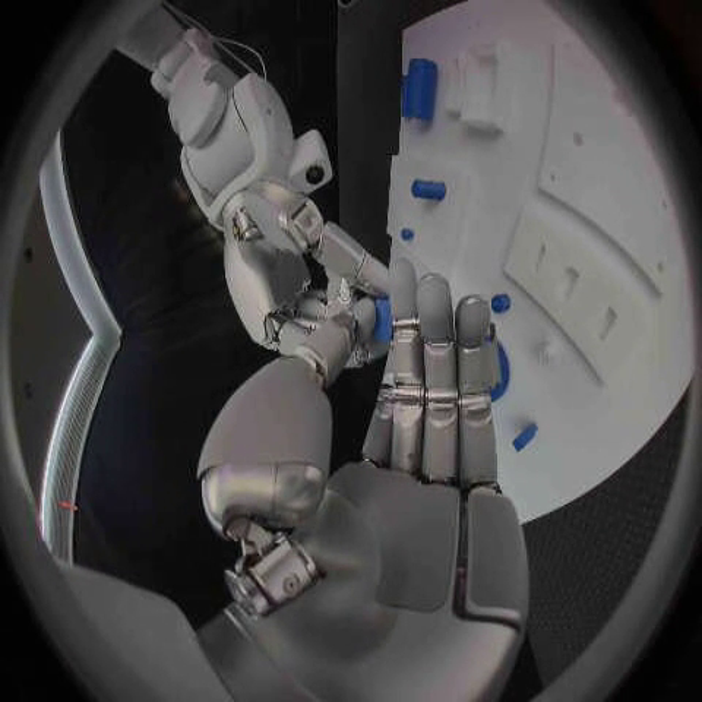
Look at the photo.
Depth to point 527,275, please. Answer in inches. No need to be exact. 5 in
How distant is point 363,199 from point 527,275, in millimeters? 411 mm
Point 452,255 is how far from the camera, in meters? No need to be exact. 0.20 m
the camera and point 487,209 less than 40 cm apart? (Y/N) Y
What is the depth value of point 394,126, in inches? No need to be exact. 10 in
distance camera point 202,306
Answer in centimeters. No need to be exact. 119 cm
